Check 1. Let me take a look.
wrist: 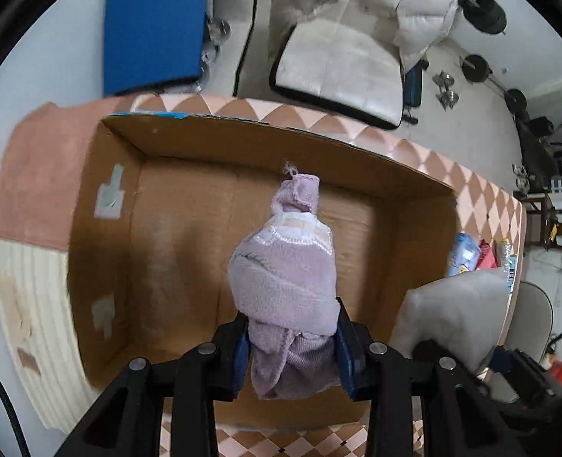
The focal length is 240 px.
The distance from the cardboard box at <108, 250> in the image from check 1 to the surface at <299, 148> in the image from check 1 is 21.6cm.
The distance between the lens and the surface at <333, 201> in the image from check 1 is 27.6cm.
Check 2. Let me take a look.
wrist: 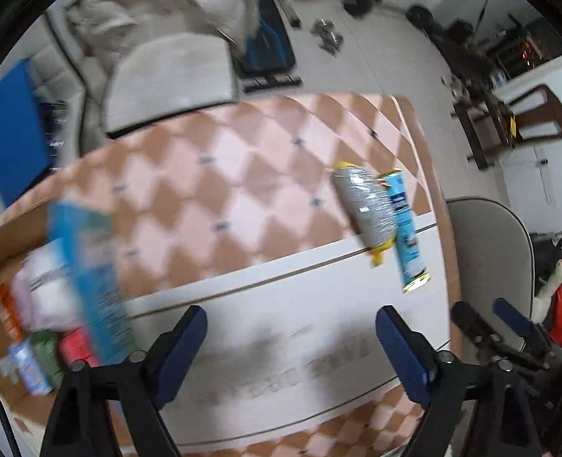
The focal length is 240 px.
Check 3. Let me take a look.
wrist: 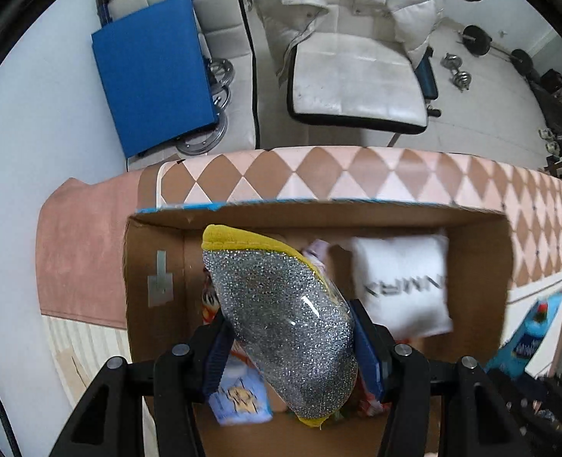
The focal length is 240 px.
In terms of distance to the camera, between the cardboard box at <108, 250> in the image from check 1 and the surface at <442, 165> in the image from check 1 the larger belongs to the surface at <442, 165> in the image from check 1.
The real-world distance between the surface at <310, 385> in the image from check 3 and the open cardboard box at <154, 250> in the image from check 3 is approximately 18.5cm.
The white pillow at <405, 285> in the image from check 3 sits 19.0cm from the camera.
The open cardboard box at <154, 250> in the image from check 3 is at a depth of 20.4cm.
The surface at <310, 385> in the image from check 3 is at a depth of 8.9cm.
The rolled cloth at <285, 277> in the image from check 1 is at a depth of 8.1cm.
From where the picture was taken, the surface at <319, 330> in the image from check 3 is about 9.0cm away.
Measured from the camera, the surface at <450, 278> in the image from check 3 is 23.4cm away.
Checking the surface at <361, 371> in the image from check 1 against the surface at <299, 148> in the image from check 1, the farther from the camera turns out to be the surface at <299, 148> in the image from check 1.
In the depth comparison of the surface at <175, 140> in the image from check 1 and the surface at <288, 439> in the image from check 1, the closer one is the surface at <175, 140> in the image from check 1.
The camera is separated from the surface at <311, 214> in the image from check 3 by 18.8cm.
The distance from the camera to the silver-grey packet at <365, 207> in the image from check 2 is 27.2cm.
